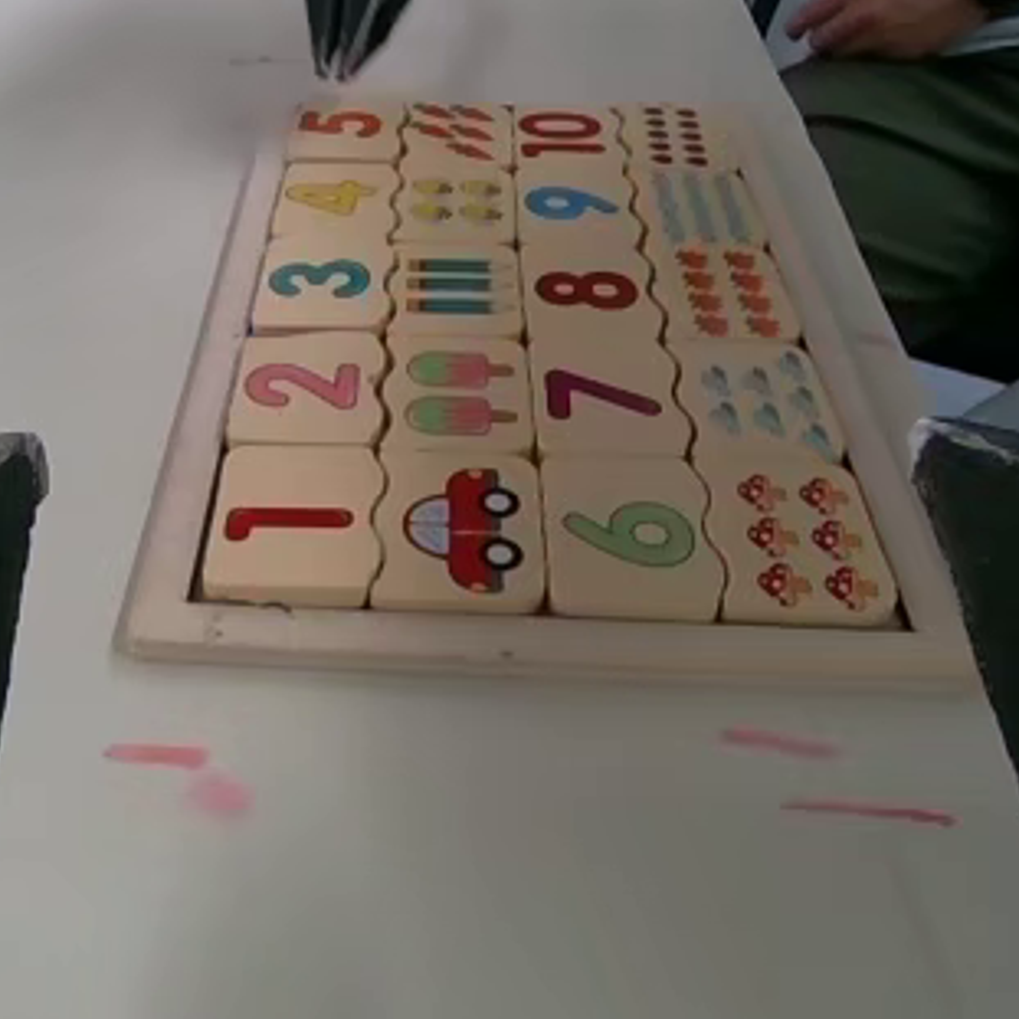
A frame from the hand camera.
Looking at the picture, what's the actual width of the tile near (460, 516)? ~2.7 centimeters
